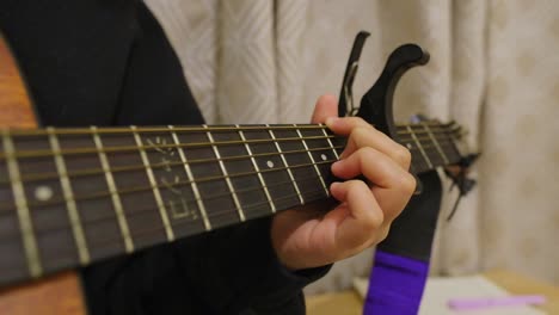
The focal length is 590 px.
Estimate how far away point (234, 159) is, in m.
0.453
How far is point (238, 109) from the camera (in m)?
0.732
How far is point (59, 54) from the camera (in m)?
0.551
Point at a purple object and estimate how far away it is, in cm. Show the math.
Pixel: (495, 302)
Edges: (448, 304), (545, 298)
Size in the image = sqrt((545 - 448)^2 + (304 - 298)^2) = 97 px
Physical size: about 13.0 cm
Distance from the camera = focal length * physical size / size in the image = 590 * 13.0 / 97 = 79.1 cm
